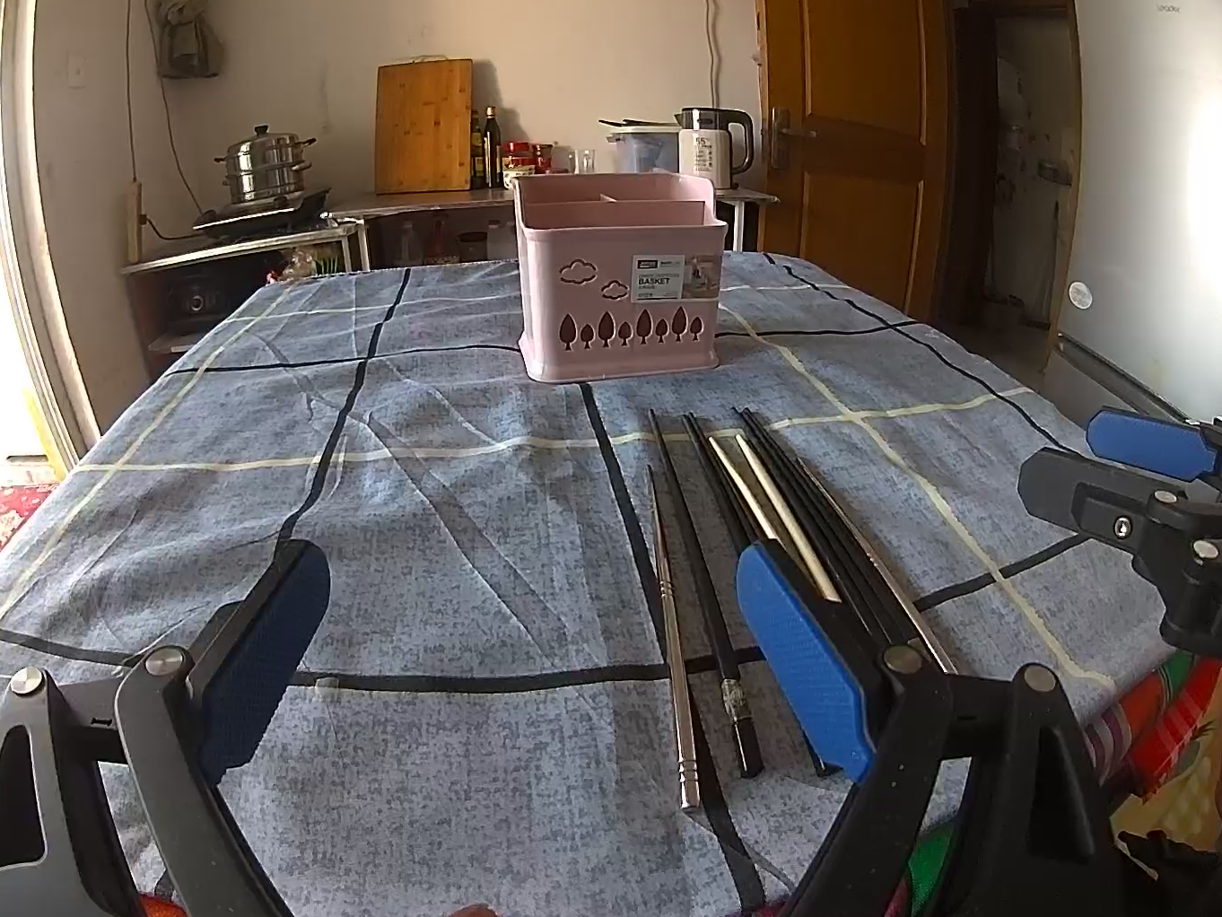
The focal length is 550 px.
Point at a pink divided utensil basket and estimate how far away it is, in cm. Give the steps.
Pixel: (619, 258)
Edges: (521, 279), (720, 272)
Apparent span = √((720 - 521)² + (279 - 272)²) = 199 px
Real span ≈ 14.6 cm
Distance = focal length · real span / apparent span = 550 · 14.6 / 199 = 40.4 cm
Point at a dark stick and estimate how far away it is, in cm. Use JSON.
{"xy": [733, 696], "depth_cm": 16.0}
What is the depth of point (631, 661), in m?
0.180
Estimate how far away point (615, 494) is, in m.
0.273
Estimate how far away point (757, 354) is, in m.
0.420
